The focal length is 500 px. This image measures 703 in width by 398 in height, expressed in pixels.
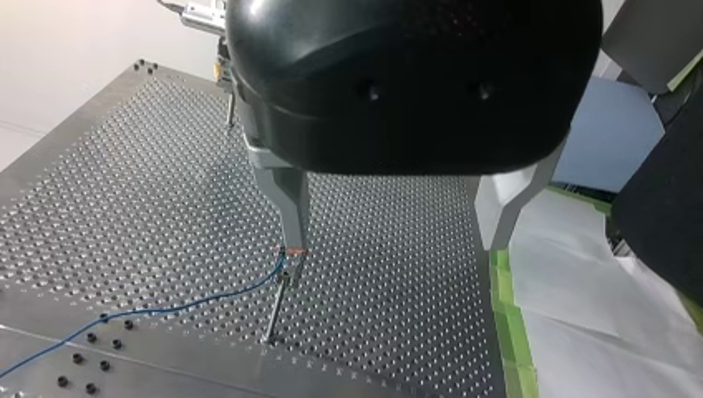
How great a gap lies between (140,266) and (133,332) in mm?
110

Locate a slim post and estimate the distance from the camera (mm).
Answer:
(276, 312), 630 mm

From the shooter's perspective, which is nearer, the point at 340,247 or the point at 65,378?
the point at 65,378

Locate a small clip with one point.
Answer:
(284, 269)

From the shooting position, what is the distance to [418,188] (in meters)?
1.032

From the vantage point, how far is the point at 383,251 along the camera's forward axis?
853 mm

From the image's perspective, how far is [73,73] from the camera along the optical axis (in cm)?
168.9

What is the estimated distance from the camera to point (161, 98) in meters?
1.025

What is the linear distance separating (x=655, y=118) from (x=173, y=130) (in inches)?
50.40

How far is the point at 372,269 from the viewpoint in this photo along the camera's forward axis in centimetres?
81.0

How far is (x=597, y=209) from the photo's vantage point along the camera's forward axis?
3.885 feet

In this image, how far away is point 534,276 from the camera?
3.018 ft

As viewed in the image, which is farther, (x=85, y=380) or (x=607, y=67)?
(x=607, y=67)

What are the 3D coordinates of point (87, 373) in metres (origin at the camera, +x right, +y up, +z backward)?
(-0.299, -0.176, -0.559)

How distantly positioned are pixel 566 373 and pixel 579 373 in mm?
25

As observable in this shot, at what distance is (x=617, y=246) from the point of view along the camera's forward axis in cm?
110.5

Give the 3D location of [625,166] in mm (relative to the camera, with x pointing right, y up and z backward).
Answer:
(672, 120, -1266)

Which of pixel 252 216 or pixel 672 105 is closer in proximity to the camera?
pixel 252 216

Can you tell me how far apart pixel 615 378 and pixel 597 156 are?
2.191ft
